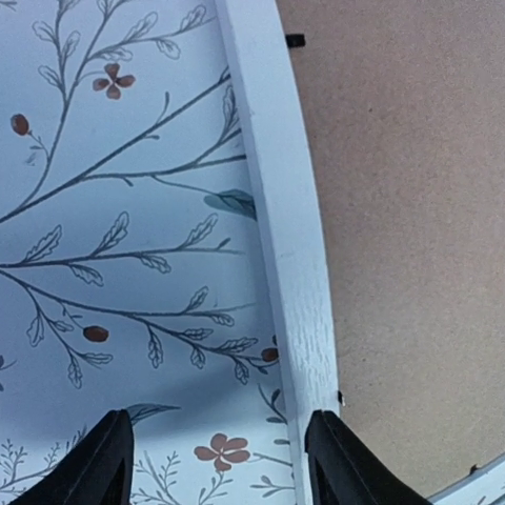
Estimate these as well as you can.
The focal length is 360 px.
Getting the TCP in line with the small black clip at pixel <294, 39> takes 2.2 cm right and 10.4 cm up.
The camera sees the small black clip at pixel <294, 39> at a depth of 9.7 cm.
